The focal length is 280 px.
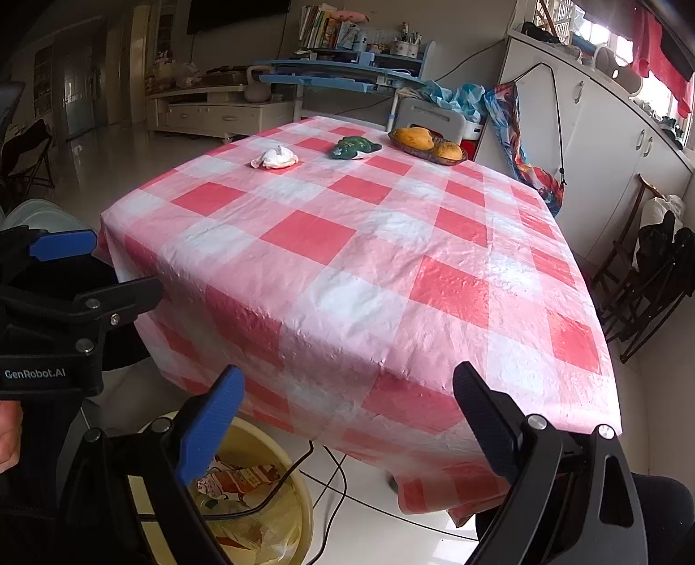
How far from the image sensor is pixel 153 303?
115mm

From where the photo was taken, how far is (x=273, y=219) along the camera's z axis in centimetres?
21.3

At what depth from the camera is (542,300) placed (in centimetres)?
19.1

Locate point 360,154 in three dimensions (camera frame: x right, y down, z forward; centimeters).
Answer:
(1.8, -18.4, 36.6)

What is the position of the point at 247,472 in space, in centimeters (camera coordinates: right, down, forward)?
(-15.3, 28.6, 32.4)

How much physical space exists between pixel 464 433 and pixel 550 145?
134.5cm

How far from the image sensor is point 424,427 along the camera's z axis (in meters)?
0.145

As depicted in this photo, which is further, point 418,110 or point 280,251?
point 418,110

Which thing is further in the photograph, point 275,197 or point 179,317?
point 275,197

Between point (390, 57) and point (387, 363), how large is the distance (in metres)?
1.543

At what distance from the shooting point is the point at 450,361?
0.452 feet

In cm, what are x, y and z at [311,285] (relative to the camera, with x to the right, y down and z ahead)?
(-2.2, 0.2, 16.5)

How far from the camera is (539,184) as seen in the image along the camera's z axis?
0.978 meters

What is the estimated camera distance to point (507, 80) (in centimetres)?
81.8

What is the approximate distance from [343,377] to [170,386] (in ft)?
1.807

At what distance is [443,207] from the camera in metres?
0.285

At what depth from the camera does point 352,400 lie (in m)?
0.154

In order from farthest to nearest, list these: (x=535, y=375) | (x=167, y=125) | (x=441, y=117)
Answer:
(x=167, y=125) > (x=441, y=117) > (x=535, y=375)

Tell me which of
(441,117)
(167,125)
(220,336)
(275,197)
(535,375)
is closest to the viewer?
(535,375)

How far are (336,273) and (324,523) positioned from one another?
458mm

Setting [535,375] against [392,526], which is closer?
[535,375]

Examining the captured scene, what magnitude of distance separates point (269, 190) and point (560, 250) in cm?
34.9

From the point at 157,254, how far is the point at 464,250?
247 millimetres
